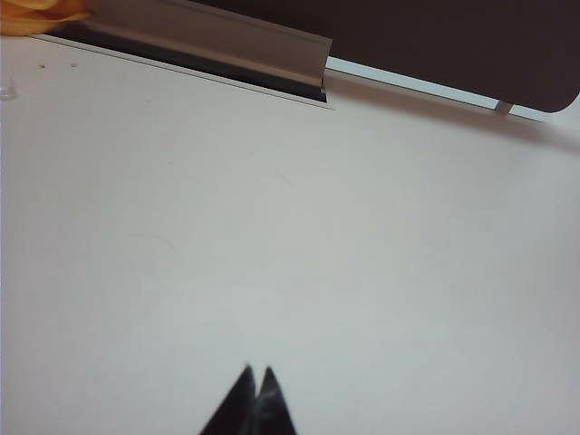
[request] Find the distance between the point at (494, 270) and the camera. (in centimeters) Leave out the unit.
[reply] 34.6
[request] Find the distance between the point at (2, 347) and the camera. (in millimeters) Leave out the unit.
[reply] 199
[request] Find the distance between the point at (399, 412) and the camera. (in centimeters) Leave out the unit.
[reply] 22.4
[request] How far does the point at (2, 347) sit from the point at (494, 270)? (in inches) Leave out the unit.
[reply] 13.5
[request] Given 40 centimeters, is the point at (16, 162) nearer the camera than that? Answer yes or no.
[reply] yes
